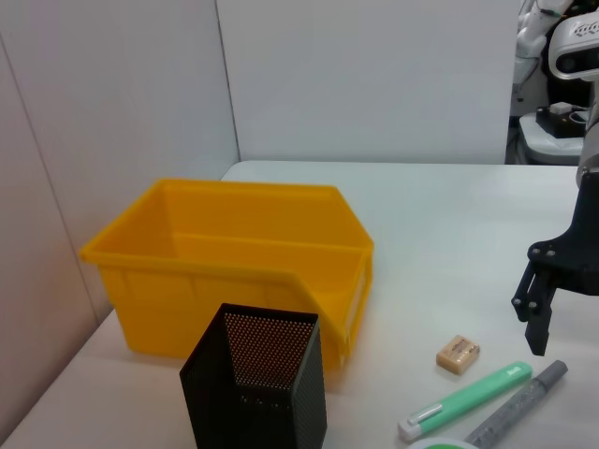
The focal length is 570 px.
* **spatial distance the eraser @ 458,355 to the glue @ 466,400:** 5 centimeters
